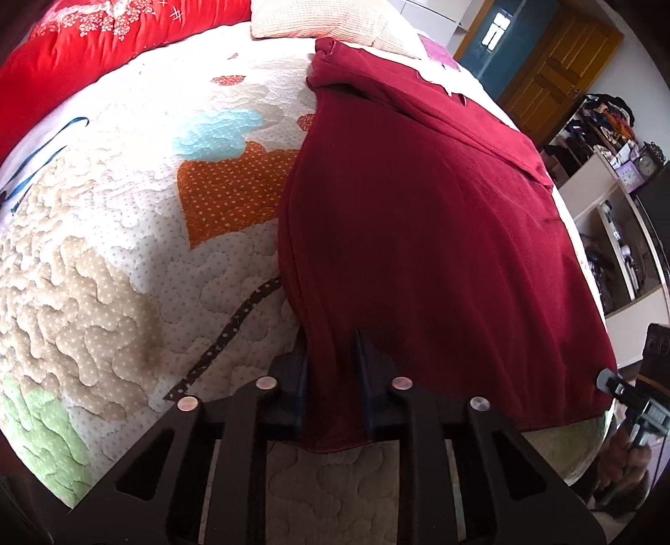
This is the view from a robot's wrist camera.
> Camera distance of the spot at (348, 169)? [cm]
17 cm
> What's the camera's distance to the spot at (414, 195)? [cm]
18 cm
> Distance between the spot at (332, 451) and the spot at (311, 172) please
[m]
0.16 m
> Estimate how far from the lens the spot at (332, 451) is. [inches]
4 in
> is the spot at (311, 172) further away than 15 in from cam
no
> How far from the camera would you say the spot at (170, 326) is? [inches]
4 in
